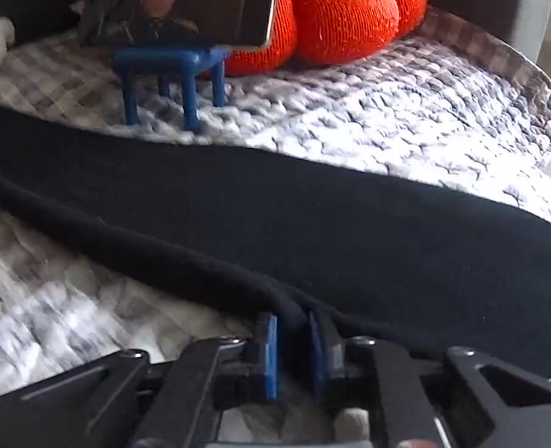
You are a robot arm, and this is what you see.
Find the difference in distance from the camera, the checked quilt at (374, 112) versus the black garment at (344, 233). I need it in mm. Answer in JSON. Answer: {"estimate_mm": 136}
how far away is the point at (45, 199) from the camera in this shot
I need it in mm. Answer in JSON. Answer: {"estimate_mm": 226}
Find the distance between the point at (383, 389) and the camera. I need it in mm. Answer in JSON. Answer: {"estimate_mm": 74}
